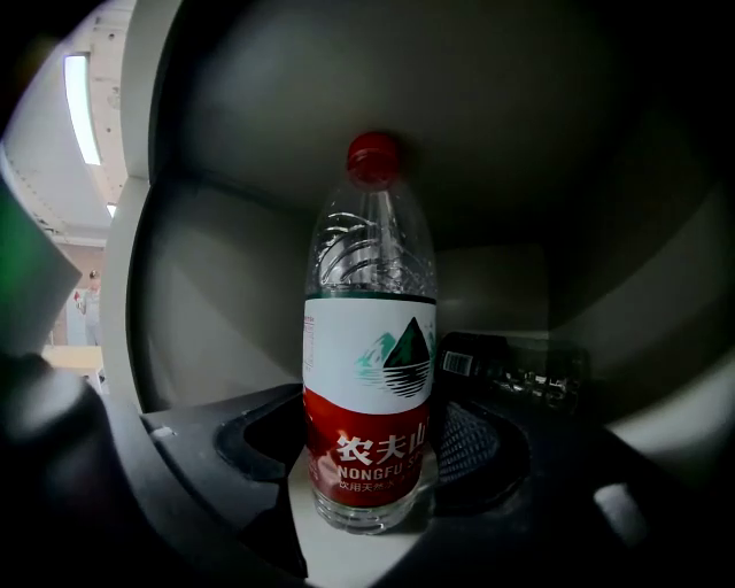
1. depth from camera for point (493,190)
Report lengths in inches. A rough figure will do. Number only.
5
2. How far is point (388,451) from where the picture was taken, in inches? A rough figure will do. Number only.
2
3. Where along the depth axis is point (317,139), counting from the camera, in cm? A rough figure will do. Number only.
9
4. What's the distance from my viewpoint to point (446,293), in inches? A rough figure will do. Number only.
12
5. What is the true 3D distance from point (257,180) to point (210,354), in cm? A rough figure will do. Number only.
16
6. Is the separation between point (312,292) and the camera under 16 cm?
yes
